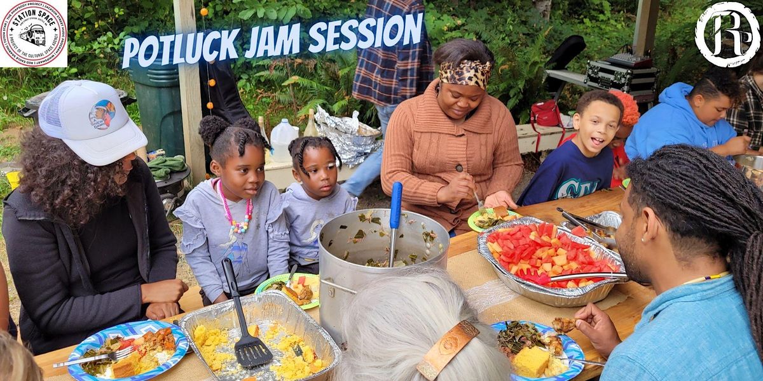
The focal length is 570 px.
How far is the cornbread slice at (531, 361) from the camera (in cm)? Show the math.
Opposite edges: (511, 359), (550, 359)
Real span ≈ 12.0 cm
Span in the image = 550 - 511 = 39 px
Depth = focal length * real span / span in the image = 570 * 12.0 / 39 = 175.4 cm
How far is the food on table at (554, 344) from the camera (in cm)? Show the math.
Opposite edges: (555, 333), (555, 356)
Real span ≈ 7.6 cm
Span in the image = 356 - 333 = 23 px
Depth = focal length * real span / span in the image = 570 * 7.6 / 23 = 188.3 cm
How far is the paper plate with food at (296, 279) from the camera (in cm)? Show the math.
Opposite edges: (255, 290), (319, 297)
Real span ≈ 25.4 cm
Span in the image = sqrt((319 - 255)^2 + (297 - 290)^2) = 64 px
Depth = focal length * real span / span in the image = 570 * 25.4 / 64 = 226.2 cm
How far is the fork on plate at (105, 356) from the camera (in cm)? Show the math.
Opposite edges: (54, 367), (134, 348)
Real span ≈ 25.5 cm
Span in the image = sqrt((134 - 54)^2 + (367 - 348)^2) = 82 px
Depth = focal length * real span / span in the image = 570 * 25.5 / 82 = 177.3 cm
